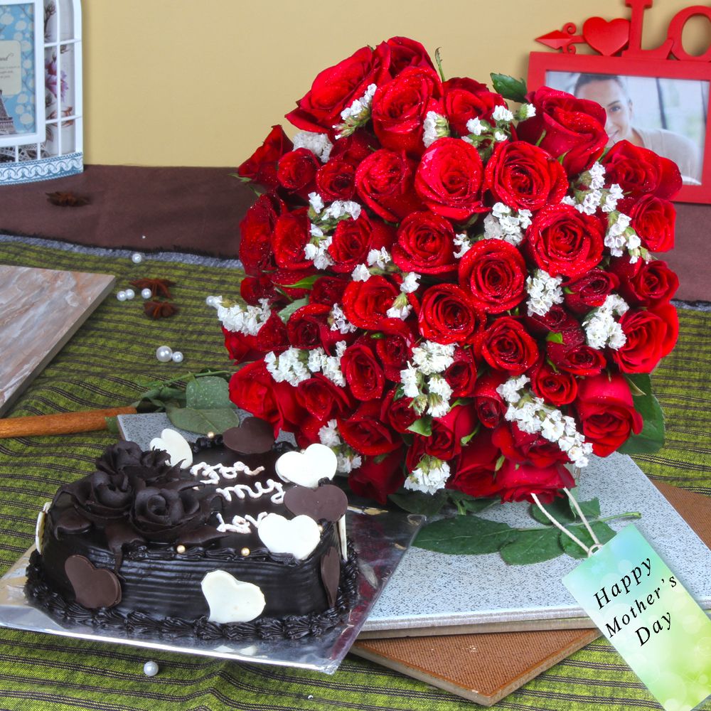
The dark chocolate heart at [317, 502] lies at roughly 99.0 centimetres from the camera.
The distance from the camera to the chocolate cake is 95.7 centimetres.
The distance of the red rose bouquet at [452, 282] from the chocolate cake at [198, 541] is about 23.7 centimetres.
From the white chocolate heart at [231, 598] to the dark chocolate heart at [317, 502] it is 8.7 centimetres.
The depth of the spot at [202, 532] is 96.2 centimetres.
